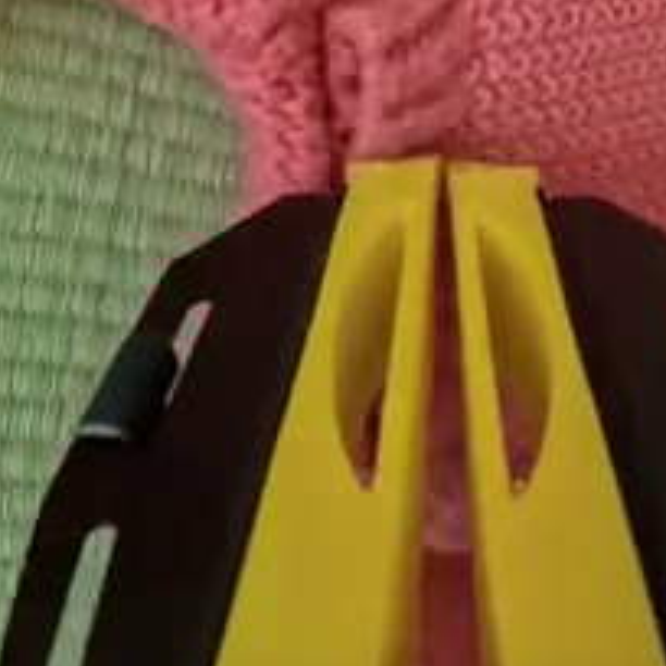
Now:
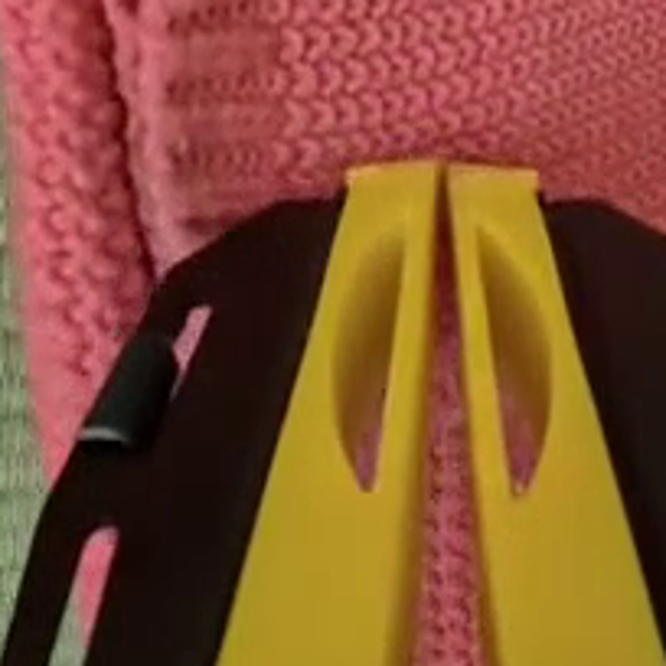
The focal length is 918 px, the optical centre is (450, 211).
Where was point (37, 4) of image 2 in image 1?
[301, 130]
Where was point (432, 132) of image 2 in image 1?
hidden
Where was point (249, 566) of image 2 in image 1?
on the gripper
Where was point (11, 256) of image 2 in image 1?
hidden
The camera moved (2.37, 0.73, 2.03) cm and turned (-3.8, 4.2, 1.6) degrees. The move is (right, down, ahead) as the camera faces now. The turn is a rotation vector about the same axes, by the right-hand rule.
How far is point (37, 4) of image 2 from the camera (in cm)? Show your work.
Same point in image 1: (301, 130)
Lens distortion: too large to triangulate
Estimated depth ≈ 11.9 cm
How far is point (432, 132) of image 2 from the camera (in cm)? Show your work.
Same point in image 1: hidden, so can't triangulate
Estimated depth ≈ 16.5 cm
